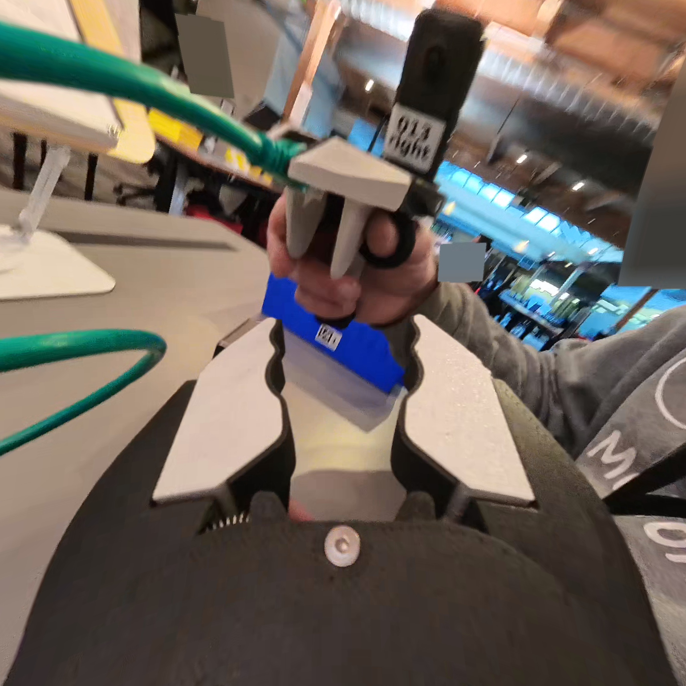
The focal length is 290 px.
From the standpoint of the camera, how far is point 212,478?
0.063 meters

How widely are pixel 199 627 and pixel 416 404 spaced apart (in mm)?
61

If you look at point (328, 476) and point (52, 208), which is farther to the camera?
point (52, 208)

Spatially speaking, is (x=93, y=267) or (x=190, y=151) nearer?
(x=93, y=267)

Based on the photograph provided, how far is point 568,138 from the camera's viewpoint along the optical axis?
3318 millimetres

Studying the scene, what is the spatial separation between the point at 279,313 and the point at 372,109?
4.443 metres

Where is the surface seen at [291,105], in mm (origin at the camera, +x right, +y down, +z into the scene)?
(-699, -3189, 3932)

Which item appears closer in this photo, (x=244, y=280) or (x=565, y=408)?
(x=565, y=408)

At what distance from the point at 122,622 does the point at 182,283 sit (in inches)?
20.29

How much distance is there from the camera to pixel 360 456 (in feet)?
1.092

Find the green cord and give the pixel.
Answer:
(147,92)

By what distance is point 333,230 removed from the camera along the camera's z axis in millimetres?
189

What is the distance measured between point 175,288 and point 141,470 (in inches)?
18.17

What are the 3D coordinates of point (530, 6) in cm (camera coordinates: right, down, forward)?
(186.2, -334.7, 290.2)

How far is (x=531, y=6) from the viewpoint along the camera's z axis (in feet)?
9.541

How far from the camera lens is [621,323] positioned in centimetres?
481.1

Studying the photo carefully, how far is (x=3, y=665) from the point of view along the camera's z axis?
12.7 centimetres

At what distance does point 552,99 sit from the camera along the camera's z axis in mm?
2911
